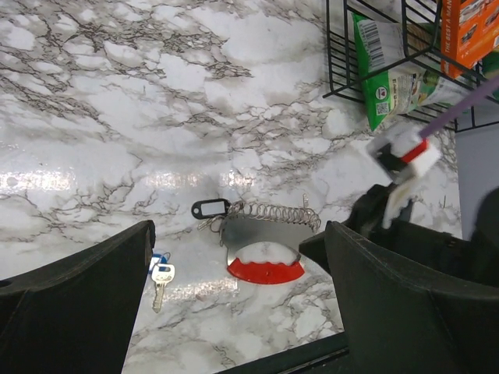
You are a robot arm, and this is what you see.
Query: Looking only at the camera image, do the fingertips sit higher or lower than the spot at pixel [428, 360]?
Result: The fingertips are higher in the camera image.
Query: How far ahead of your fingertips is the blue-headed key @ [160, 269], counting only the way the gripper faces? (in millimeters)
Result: Something like 67 mm.
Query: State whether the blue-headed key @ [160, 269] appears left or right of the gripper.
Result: Left, I think.
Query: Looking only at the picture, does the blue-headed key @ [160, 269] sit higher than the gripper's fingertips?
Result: No.
